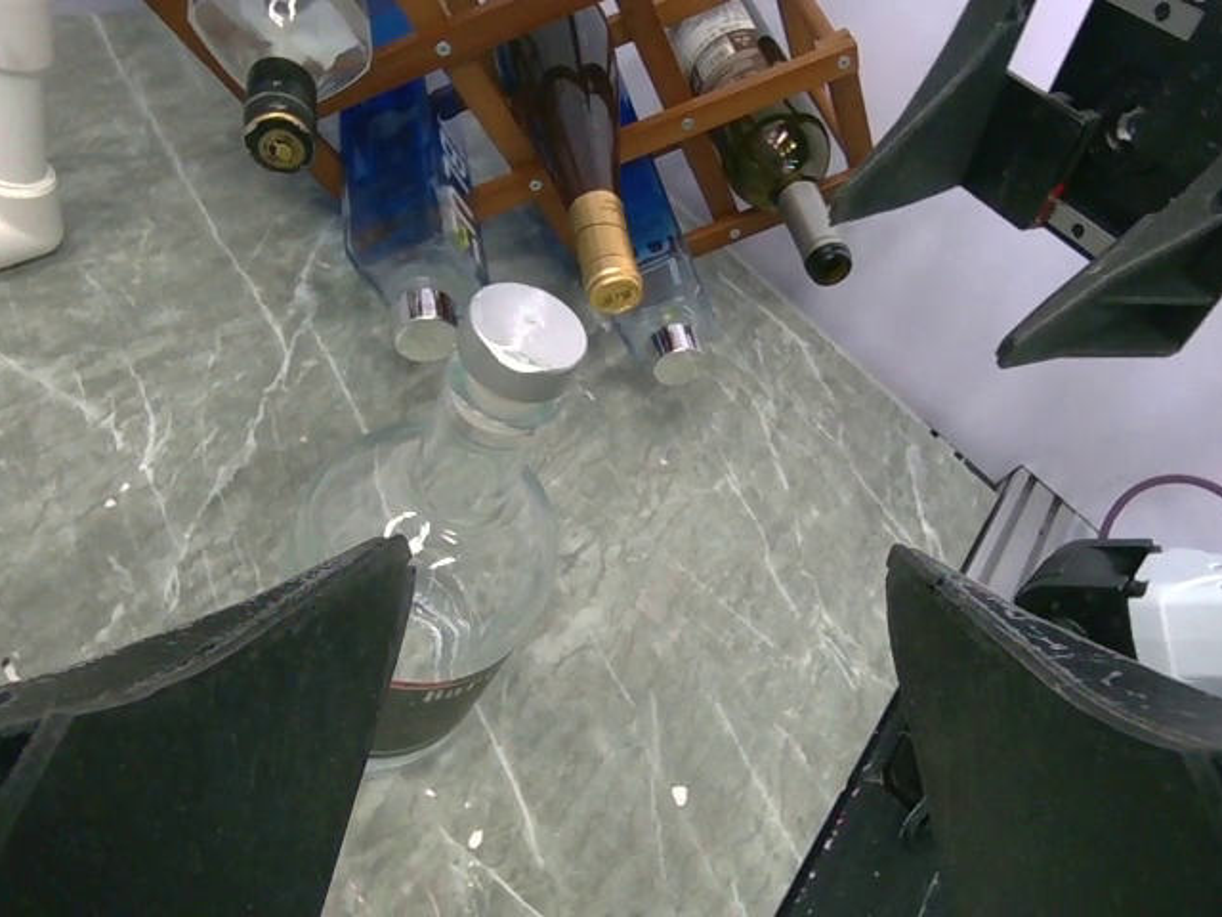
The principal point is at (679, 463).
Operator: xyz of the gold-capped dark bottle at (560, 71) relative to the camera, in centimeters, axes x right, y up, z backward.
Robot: (-6.9, 22.6, -47.3)
